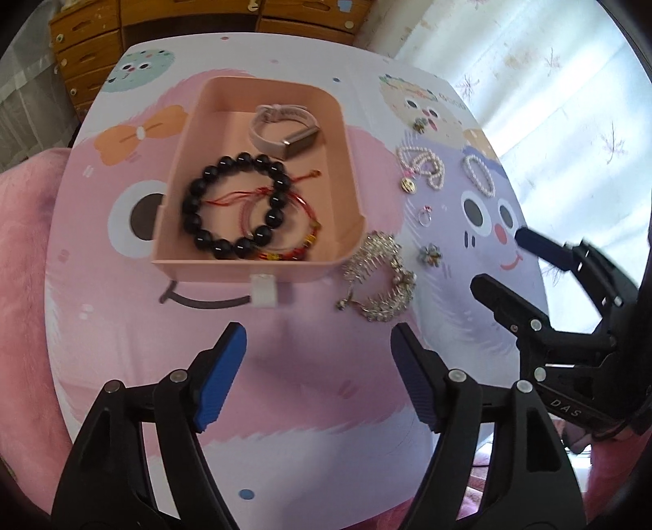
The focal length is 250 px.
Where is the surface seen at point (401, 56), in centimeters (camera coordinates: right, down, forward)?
(20.9, -50.8, 46.1)

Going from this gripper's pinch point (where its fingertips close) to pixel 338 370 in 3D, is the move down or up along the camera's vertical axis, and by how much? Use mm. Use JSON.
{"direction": "down", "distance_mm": 54}

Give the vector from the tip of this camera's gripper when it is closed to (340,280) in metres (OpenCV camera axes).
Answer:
(0.017, -0.015, 0.072)

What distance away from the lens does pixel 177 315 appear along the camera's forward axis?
15.6cm

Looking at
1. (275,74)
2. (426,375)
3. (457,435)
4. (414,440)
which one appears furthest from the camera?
(275,74)

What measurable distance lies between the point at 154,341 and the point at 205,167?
14.0 cm

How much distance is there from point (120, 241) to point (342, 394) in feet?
0.707

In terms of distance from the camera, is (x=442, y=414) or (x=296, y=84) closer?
(x=442, y=414)

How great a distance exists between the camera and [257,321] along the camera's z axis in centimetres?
17.3

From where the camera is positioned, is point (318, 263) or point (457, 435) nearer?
point (457, 435)

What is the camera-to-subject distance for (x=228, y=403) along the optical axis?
0.486 feet

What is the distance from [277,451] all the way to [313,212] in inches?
7.74

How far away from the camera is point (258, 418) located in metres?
0.151

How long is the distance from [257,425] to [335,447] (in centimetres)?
6.6

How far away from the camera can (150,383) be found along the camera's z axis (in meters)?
0.133

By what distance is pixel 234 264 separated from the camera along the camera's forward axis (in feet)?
0.440

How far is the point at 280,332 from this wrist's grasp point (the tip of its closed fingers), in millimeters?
57

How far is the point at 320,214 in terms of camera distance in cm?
21.2

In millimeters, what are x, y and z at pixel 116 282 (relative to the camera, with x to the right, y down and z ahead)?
(-157, 20, 145)

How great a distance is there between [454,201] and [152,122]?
364mm

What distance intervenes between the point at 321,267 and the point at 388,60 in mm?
470

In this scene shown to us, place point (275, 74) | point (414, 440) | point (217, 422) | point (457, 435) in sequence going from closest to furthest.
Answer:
point (457, 435)
point (217, 422)
point (414, 440)
point (275, 74)

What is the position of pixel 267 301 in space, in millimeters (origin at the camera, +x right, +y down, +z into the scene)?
(-32, 28, 149)

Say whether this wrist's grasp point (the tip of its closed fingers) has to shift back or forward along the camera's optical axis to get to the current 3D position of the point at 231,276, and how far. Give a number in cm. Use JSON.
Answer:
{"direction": "forward", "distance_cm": 2.8}

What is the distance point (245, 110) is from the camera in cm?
22.0

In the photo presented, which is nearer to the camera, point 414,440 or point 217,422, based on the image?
point 217,422

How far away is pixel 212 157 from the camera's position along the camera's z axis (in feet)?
0.638
